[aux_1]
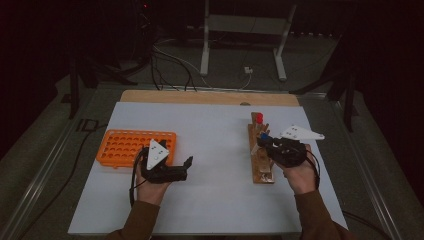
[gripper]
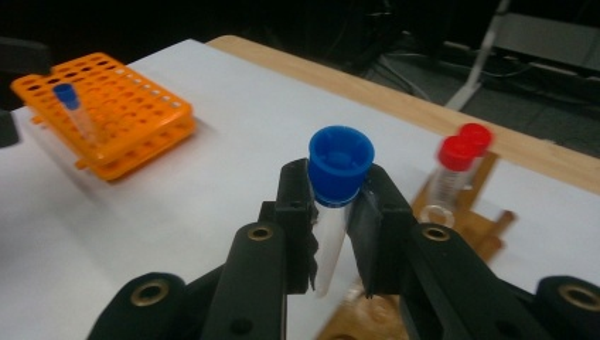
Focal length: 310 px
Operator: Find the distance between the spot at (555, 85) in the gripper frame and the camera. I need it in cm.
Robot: ~160.8 cm.
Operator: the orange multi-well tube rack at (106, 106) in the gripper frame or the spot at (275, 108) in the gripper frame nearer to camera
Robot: The orange multi-well tube rack at (106, 106) in the gripper frame.
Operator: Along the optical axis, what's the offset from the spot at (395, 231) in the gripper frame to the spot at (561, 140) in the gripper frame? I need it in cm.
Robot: ~124.3 cm.
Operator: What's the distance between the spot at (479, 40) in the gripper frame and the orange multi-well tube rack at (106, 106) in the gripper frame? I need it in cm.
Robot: ~208.5 cm.
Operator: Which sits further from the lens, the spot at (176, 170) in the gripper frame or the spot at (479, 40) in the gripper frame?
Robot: The spot at (479, 40) in the gripper frame.
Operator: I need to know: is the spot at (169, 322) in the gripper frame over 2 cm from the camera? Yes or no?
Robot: Yes.
